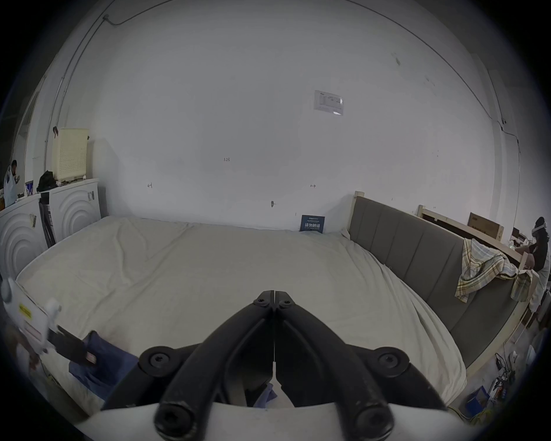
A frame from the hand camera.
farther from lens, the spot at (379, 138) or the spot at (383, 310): the spot at (379, 138)
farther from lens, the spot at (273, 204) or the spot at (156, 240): the spot at (273, 204)
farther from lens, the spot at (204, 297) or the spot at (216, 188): the spot at (216, 188)
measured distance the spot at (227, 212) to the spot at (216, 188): 18.6 cm
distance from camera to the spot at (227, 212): 115.6 cm
